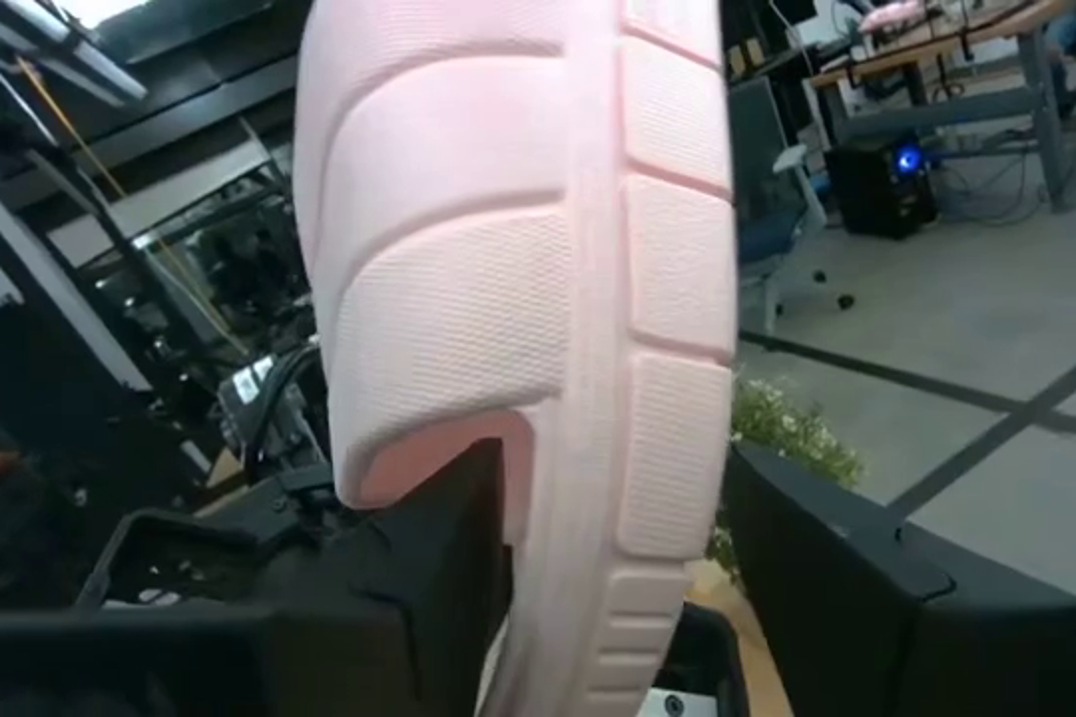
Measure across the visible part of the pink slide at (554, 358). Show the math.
Actual size ~ 6.3 cm
Endpoints: (323, 358), (732, 358)
Size in the image = 732 - 323 = 409 px
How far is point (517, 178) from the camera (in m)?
0.088
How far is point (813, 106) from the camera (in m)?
3.906
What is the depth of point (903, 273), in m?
3.174
